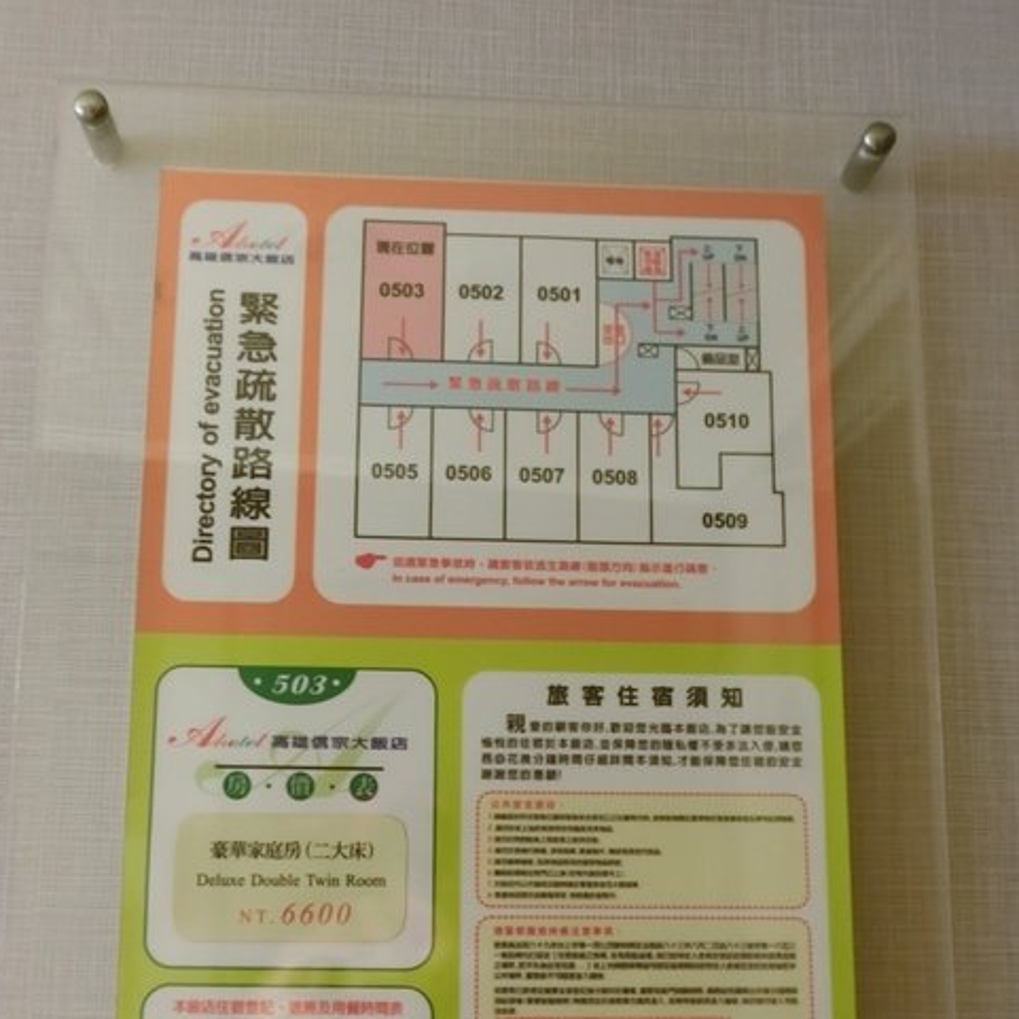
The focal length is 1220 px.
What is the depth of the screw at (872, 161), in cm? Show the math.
Edges: (889, 122), (848, 190)
True size: about 2.7 cm
Size in the image = sqrt((889 - 848)^2 + (190 - 122)^2) = 79 px
Distance = focal length * true size / size in the image = 1220 * 2.7 / 79 = 41.7 cm
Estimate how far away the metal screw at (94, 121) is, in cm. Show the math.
Edges: (84, 89), (111, 164)
True size: about 2.6 cm
Size in the image = sqrt((111 - 84)^2 + (164 - 89)^2) = 80 px
Distance = focal length * true size / size in the image = 1220 * 2.6 / 80 = 39.6 cm
